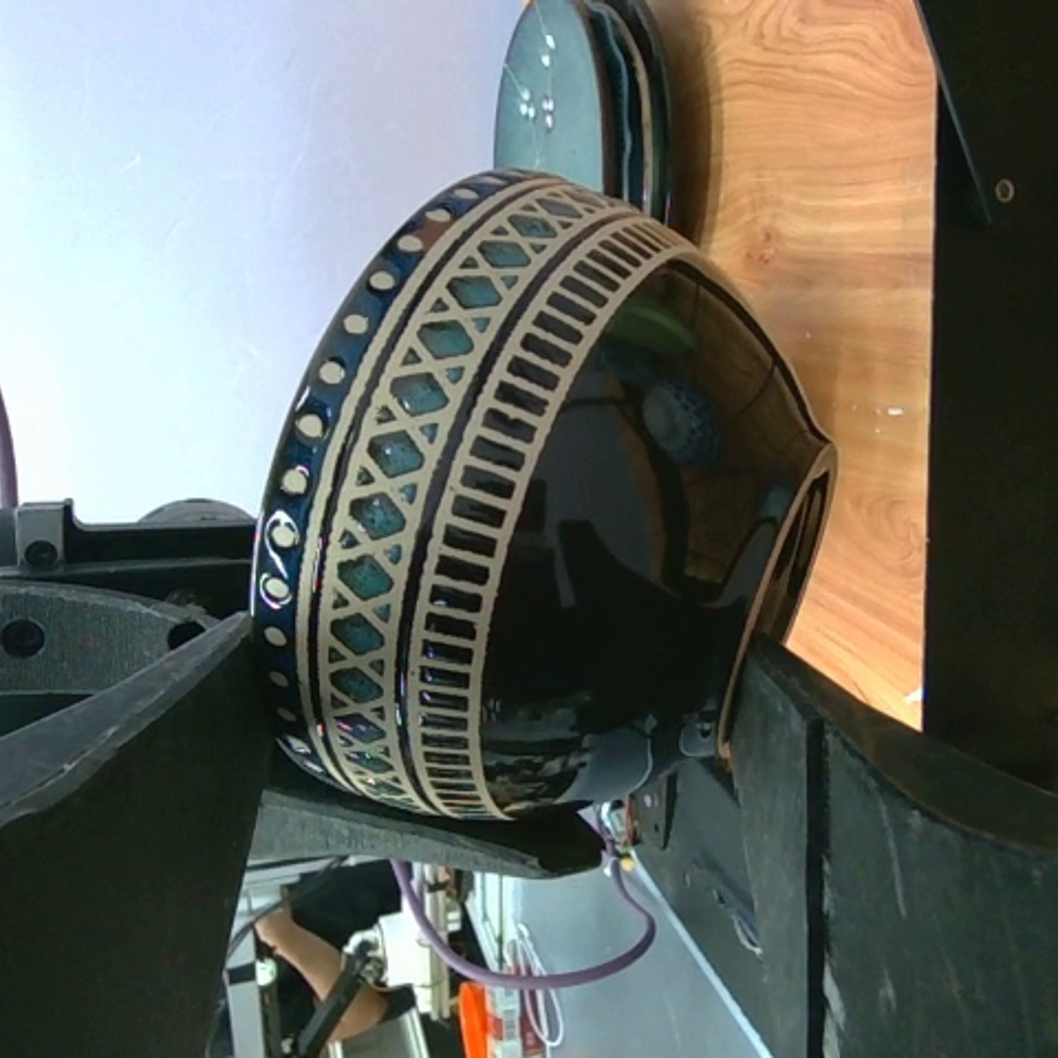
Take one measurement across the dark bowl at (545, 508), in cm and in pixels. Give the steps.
Actual span: about 8.9 cm
Edges: (424, 812), (656, 221)
Span in the image = sqrt((656 - 424)^2 + (812 - 221)^2) = 635 px
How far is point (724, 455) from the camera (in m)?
0.125
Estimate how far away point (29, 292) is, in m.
0.776
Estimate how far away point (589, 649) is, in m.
0.121
